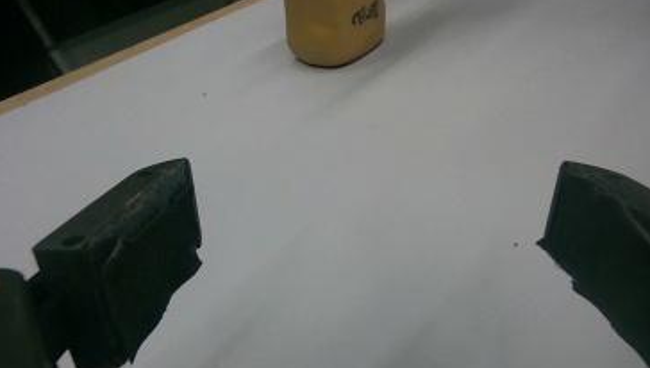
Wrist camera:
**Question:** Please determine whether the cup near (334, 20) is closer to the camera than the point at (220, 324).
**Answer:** No

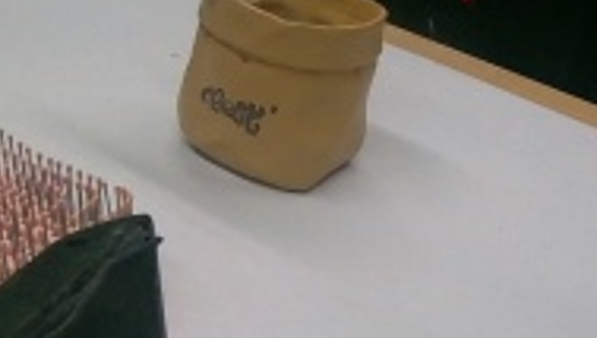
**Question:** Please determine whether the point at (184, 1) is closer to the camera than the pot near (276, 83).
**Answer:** No

